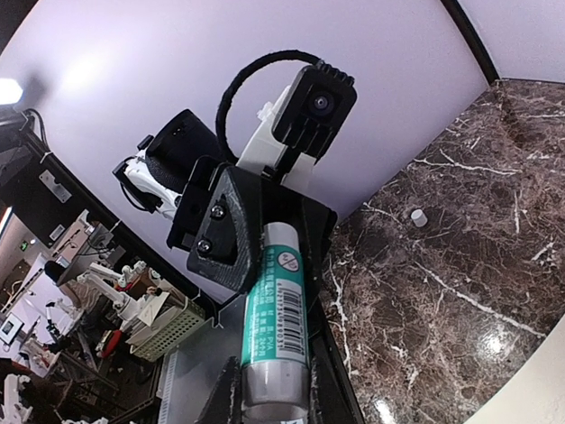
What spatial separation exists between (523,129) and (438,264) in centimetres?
33.5

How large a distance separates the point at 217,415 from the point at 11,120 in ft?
2.48

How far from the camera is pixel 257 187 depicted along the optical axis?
162 mm

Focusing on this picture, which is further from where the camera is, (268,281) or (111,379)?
(111,379)

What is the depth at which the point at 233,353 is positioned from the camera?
0.62 meters

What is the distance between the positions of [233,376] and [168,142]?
20.7 centimetres

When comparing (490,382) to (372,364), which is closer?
(490,382)

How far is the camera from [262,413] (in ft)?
0.26

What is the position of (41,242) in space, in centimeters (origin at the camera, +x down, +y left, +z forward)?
(8.3, 65.7, 66.5)

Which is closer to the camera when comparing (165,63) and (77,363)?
(165,63)

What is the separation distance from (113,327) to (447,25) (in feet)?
11.19

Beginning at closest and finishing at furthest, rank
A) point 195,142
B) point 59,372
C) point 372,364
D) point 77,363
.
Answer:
point 195,142, point 372,364, point 59,372, point 77,363

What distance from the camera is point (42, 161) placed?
0.58 m

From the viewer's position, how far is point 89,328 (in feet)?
8.85

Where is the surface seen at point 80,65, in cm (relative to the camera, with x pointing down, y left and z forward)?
(-33.6, 45.9, 54.6)

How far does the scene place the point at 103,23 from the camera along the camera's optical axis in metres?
0.52

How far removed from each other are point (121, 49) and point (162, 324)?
0.70 metres

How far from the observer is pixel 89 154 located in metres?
0.63

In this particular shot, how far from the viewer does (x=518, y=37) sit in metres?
0.49

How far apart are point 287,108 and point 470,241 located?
1.273ft

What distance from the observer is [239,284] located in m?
0.12

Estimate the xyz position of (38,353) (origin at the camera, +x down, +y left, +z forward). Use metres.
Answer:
(1.377, 2.364, 2.125)

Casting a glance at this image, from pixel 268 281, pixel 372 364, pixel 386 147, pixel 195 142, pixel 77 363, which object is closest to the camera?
pixel 268 281
